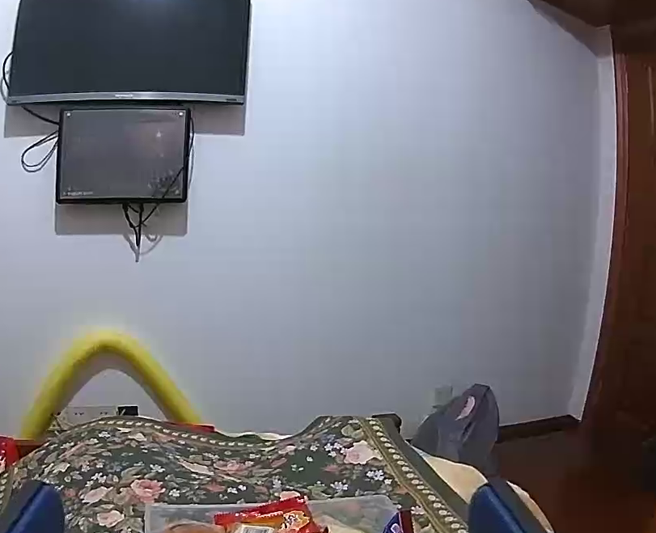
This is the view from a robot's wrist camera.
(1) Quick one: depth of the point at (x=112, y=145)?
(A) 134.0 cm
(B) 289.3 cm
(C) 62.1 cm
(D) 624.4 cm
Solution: A
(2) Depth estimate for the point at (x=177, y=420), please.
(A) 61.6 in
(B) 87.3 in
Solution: A
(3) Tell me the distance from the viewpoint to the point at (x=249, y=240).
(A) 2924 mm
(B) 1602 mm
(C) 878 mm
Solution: B
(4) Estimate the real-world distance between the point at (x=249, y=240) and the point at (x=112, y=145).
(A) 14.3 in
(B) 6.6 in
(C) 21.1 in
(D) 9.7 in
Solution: C
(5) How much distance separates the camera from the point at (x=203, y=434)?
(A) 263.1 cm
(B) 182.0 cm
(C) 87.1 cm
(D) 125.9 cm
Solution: C
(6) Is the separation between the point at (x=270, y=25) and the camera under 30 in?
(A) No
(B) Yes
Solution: A
